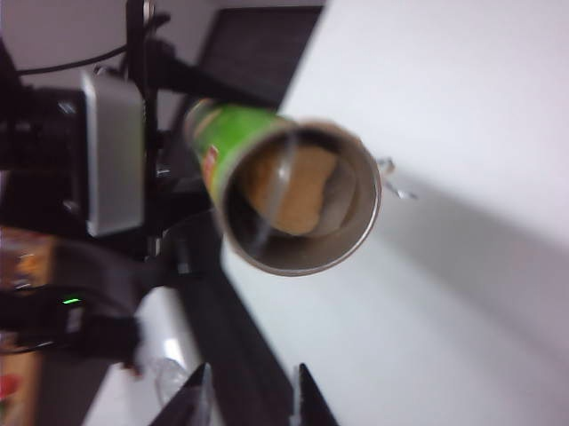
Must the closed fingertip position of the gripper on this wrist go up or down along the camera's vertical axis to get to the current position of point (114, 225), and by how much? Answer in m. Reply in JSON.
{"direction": "up", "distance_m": 0.031}

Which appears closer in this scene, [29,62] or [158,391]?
[158,391]

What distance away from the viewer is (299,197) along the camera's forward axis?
187mm

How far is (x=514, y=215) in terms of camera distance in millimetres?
284

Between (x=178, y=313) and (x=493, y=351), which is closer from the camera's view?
(x=493, y=351)

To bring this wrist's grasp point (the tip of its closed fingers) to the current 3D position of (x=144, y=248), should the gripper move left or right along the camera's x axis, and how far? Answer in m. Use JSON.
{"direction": "left", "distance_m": 0.093}

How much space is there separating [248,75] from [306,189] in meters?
2.341

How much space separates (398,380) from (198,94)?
258mm

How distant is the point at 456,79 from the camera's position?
36.2 centimetres

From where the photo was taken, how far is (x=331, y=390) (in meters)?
0.370

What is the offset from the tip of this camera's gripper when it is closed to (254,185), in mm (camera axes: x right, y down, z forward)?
(-7, -49, 93)

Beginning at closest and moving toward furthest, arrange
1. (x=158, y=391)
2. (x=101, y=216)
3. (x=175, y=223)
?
1. (x=101, y=216)
2. (x=175, y=223)
3. (x=158, y=391)

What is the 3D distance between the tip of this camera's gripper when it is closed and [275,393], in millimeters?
372

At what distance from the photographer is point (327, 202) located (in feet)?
0.636

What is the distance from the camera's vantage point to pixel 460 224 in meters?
0.315

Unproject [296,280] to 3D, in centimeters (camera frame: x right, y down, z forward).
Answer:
(0.8, 7.9, 46.0)

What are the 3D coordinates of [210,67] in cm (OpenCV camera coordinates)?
(-58.6, -107.2, 299.7)

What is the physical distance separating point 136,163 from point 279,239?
7.6 cm

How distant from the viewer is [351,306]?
0.380 m

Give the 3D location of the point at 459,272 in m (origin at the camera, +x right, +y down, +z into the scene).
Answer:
(0.127, 0.046, 0.304)

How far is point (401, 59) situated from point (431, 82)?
60mm

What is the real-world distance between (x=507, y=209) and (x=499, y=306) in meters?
0.068

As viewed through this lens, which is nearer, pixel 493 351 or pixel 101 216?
pixel 101 216

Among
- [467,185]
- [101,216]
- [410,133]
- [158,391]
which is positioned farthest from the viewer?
[158,391]

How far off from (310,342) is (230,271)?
0.721 ft

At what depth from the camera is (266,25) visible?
2.369 m

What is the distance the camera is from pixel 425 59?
400mm
